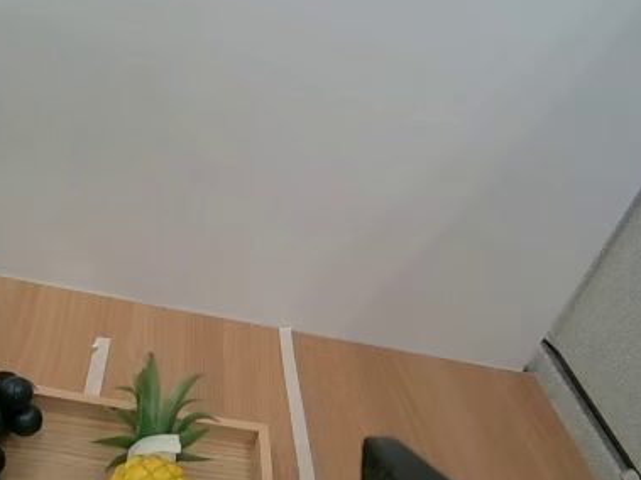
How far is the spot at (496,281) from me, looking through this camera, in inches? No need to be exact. 25
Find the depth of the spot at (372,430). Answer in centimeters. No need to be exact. 54
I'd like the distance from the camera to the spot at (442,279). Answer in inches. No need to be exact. 24
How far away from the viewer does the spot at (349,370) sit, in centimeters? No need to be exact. 60
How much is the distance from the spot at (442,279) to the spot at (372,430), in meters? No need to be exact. 0.16
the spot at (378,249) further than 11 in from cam Yes.
